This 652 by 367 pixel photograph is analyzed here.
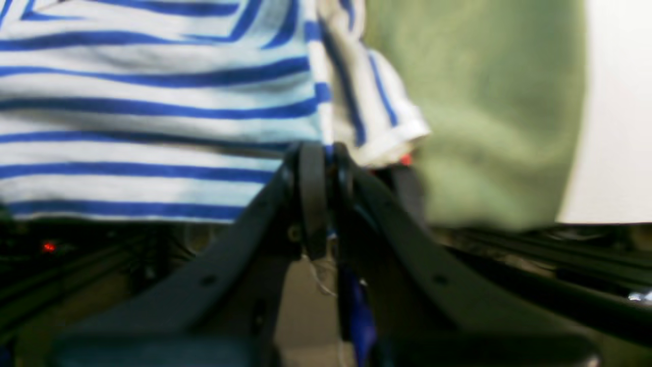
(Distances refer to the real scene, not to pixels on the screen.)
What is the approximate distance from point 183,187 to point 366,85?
0.10 meters

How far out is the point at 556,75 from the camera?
190 mm

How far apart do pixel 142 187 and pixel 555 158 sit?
0.26m

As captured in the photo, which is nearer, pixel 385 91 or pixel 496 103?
pixel 385 91

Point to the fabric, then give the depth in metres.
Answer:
(153, 101), 0.130 metres

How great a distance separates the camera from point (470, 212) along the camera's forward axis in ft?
0.62

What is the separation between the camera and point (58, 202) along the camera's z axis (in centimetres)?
12.5

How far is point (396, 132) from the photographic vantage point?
0.14 m

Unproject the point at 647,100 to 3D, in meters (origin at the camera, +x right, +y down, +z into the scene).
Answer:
(0.270, -0.071, 0.229)

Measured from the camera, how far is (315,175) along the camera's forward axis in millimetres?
99

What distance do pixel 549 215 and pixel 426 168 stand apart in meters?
0.11

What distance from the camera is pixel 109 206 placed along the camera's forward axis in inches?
5.09

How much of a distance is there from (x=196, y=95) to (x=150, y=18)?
1.63 inches

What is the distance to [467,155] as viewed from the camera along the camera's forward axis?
0.616 ft

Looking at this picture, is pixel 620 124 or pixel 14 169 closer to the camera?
pixel 14 169

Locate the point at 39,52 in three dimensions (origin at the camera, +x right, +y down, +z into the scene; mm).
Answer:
(-127, -58, 121)

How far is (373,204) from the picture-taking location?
3.30 inches
